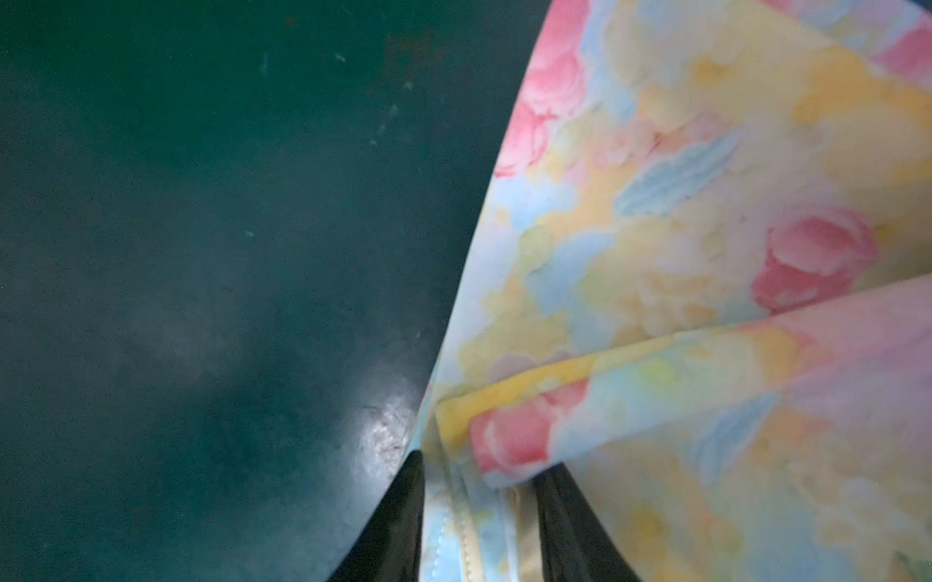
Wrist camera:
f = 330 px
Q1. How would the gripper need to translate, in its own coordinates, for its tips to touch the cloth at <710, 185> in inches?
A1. Right: 2.6 inches, up: 2.8 inches and forward: 1.2 inches

